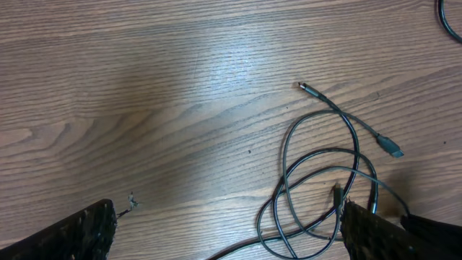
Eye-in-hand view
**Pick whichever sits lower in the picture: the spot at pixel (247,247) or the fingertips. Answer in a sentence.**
The spot at pixel (247,247) is lower in the picture.

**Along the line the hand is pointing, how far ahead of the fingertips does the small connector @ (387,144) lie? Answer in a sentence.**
To be level with the small connector @ (387,144), the gripper must still advance 20.4 centimetres.

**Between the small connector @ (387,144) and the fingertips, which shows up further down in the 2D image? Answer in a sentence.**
The fingertips are further down in the 2D image.

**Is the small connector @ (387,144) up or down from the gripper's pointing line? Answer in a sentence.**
For pointing at the small connector @ (387,144), the required vertical shift in the gripper's frame is down.

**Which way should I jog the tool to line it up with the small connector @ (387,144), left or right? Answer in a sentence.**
Relative to the gripper, the small connector @ (387,144) is on the right.

